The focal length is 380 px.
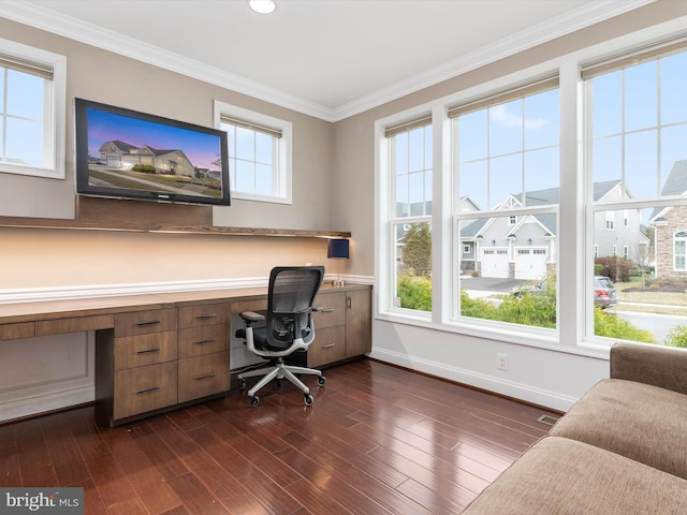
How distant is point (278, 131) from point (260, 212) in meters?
0.95

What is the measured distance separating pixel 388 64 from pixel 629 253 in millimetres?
2437

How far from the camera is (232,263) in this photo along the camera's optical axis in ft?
12.0

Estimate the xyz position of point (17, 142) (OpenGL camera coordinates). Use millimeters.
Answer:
(-2281, 808, -2645)

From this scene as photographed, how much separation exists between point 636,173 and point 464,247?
1.33 m

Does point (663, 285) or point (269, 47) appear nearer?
point (663, 285)

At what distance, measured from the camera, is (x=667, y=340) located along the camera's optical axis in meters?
2.43

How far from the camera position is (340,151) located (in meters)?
4.42

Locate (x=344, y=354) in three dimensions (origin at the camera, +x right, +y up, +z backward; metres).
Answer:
(0.01, -0.97, -3.77)

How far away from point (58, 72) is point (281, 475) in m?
3.09

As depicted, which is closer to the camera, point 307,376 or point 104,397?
point 104,397

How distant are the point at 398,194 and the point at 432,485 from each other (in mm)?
2793

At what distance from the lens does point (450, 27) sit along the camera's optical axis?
2.81 metres

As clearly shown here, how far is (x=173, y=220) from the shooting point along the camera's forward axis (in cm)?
322

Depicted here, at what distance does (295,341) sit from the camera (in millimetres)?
2918

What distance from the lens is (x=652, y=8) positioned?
237 cm

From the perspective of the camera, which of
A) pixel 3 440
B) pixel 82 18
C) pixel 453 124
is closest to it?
pixel 3 440

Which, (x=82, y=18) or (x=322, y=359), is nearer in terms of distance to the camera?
(x=82, y=18)

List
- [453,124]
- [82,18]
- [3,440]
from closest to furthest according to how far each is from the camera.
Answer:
1. [3,440]
2. [82,18]
3. [453,124]

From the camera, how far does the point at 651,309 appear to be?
2.50 metres

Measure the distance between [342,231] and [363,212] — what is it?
37 centimetres

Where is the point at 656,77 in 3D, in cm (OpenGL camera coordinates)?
(204, 117, -247)

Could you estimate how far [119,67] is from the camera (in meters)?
2.98
